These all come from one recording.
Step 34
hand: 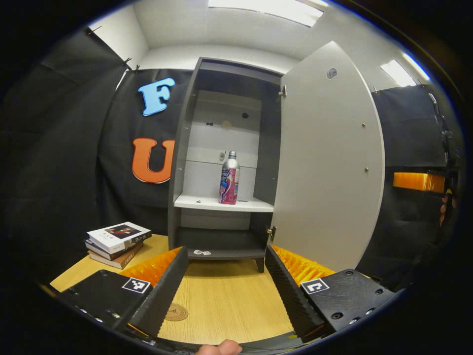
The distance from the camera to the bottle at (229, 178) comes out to 50 cm.
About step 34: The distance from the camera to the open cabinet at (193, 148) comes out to 70 cm.
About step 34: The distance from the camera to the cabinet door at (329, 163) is 31 cm.
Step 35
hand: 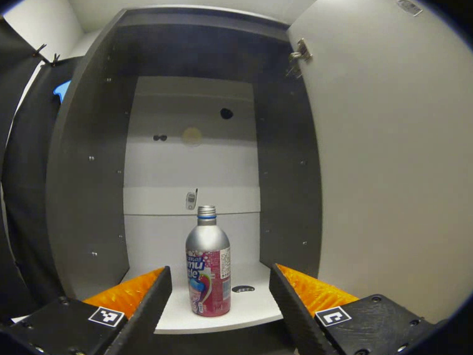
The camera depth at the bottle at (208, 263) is 22 cm.
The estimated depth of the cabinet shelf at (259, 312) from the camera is 24 cm.
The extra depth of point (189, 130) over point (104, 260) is 24 cm.
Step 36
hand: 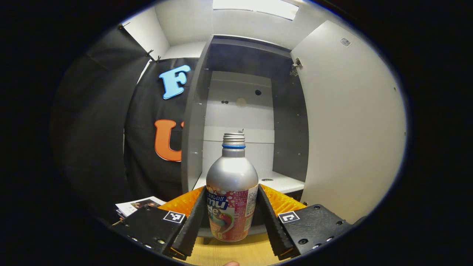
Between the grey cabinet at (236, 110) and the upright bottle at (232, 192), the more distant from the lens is the grey cabinet.
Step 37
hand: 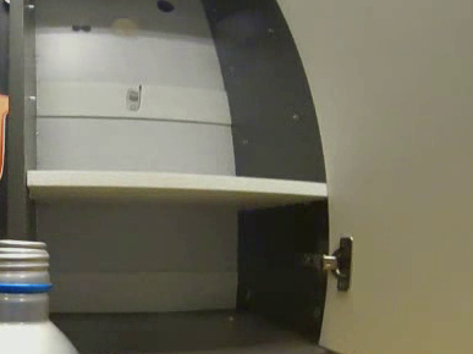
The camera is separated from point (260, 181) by 40 cm.
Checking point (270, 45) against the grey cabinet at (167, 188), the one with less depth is the grey cabinet at (167, 188).
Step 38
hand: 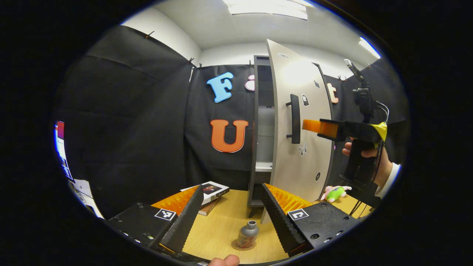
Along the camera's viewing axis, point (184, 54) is 115 cm out.
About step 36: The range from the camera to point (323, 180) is 23 cm.
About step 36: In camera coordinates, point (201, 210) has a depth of 10 cm.
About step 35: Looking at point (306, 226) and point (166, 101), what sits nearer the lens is point (306, 226).
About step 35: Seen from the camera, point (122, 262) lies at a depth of 34 cm.
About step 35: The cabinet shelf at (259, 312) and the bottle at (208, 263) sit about 13 cm from each other.
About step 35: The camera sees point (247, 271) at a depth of 43 cm.
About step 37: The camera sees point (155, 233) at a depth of 59 cm.
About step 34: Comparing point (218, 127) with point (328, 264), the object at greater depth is point (218, 127).
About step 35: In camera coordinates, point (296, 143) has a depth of 34 cm.
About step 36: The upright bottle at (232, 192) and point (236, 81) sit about 61 cm from each other.
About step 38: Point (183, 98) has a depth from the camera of 96 cm.
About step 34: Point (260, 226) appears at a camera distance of 60 cm.
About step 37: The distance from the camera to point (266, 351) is 39 cm.
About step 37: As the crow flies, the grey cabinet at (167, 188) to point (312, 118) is 24 cm.
